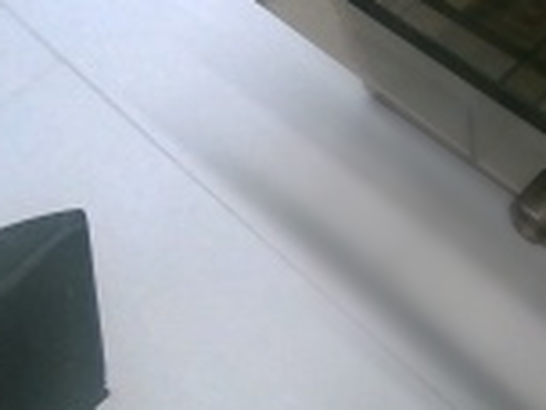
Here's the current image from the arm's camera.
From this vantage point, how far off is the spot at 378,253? 23.1 centimetres
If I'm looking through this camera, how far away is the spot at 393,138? 25.0 centimetres
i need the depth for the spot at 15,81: 31.1 centimetres
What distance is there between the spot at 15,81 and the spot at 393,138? 15.0 centimetres
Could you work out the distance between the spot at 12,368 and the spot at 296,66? 21.0 centimetres
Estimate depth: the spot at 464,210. 23.0 centimetres
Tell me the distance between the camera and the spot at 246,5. 29.9 centimetres
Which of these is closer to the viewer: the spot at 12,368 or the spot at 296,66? the spot at 12,368
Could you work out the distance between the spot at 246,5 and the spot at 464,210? 12.4 centimetres
